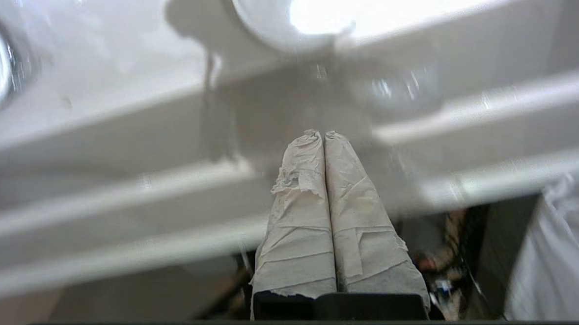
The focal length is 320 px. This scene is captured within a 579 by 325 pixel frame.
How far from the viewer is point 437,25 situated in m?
0.306

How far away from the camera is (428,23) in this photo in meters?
0.305

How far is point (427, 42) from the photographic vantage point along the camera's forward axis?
312 millimetres

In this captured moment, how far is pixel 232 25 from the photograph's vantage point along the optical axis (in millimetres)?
314

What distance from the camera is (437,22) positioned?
0.305m

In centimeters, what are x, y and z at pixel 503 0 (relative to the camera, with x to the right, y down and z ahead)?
(20.5, -15.5, 29.4)

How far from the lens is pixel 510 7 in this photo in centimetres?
29.4

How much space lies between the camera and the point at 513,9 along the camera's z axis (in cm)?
29.3

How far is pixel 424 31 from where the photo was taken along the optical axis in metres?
0.308

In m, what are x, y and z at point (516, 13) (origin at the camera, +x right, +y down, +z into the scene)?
(0.217, -0.143, 0.294)

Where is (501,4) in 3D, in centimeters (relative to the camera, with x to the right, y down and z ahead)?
(20.3, -15.1, 29.5)

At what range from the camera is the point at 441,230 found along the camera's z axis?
1038 mm
